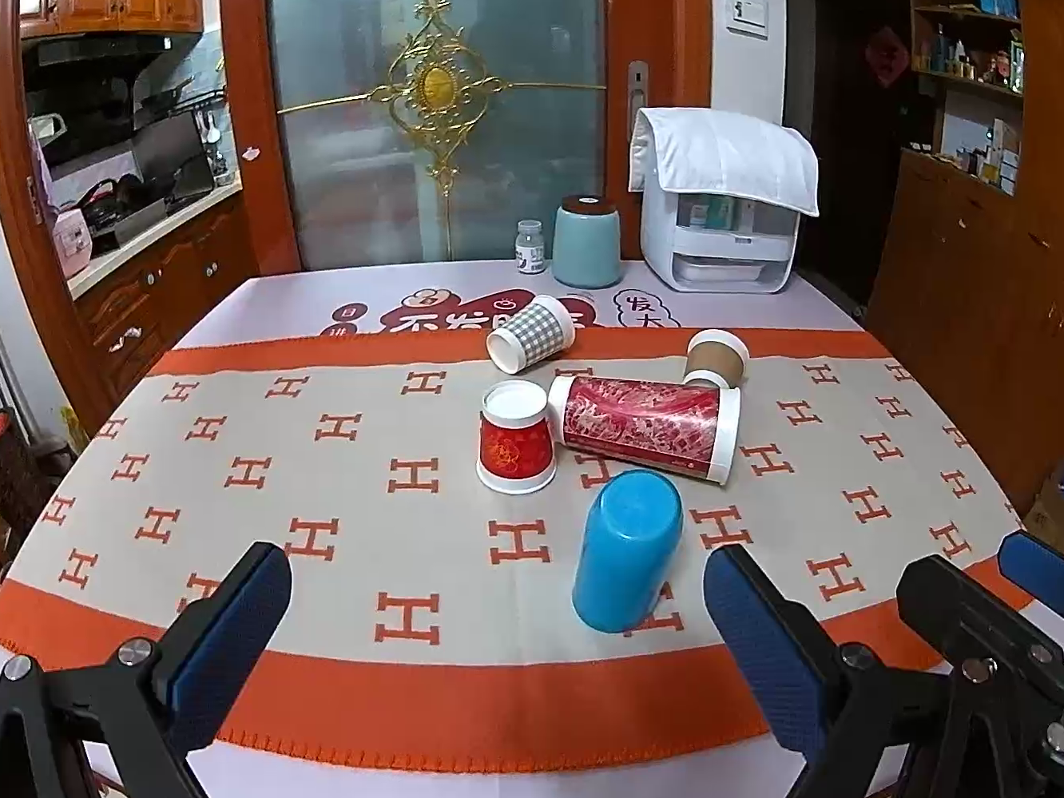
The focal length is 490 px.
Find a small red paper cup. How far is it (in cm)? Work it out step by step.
Pixel: (514, 460)
Opposite edges: (516, 380), (516, 494)
Span in the image = 494 - 380 = 114 px
Real span ~ 9.8 cm
Depth = focal length * real span / span in the image = 490 * 9.8 / 114 = 42.1 cm
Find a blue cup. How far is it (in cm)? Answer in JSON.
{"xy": [634, 518], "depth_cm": 27.3}
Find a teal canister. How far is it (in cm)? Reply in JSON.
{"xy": [585, 236], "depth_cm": 72.0}
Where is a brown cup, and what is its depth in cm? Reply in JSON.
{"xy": [718, 355], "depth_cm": 48.5}
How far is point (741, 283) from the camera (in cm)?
75.0
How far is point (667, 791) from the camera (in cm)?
21.6
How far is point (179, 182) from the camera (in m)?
1.717
